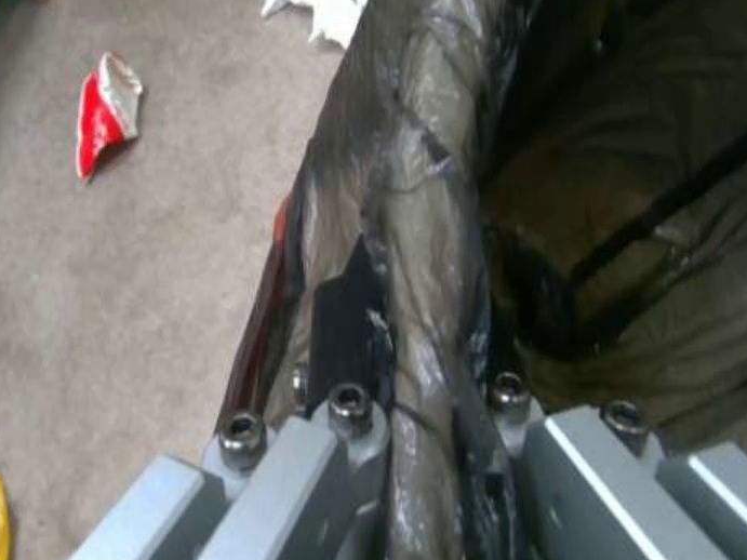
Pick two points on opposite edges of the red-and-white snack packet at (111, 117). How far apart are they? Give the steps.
Actual size ≈ 8.8 cm
Opposite edges: (78, 114), (136, 120)
Size in the image = √((136 − 78)² + (120 − 114)²) = 58 px
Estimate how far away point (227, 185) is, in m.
0.71
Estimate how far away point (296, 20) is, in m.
0.85
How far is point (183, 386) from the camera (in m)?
0.58
